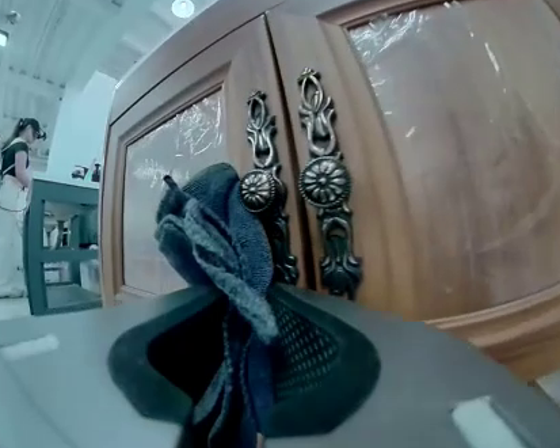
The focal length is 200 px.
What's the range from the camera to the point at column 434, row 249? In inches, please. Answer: 3.8
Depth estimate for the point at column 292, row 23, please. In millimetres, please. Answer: 109
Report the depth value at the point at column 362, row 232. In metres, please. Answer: 0.107
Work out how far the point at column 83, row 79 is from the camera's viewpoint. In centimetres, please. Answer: 158.5
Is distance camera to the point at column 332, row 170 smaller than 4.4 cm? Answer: No
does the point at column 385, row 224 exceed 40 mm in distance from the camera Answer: Yes
